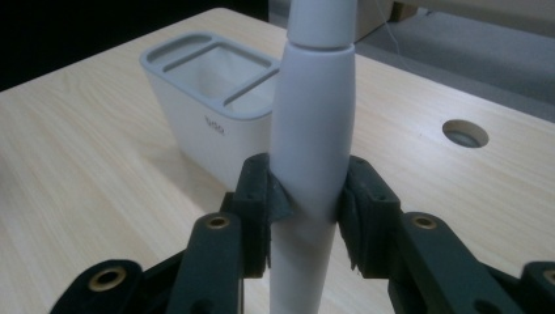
distance camera the holder at (210, 111)
(Unit: cm) Reply in plain English. Estimated at 20.0 cm.
From the camera, how far is the thick white handle at (313, 143)? (Unit: cm) Reply in plain English. Close to 7.8 cm.
Say the depth of the surface at (225, 177). (Unit: cm) Reply in plain English. Close to 26.9 cm.
